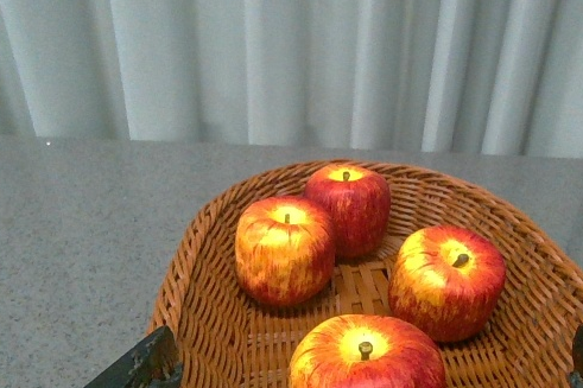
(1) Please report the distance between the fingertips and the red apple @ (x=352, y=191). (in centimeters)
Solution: approximately 24.8 cm
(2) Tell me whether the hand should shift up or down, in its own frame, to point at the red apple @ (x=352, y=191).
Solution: down
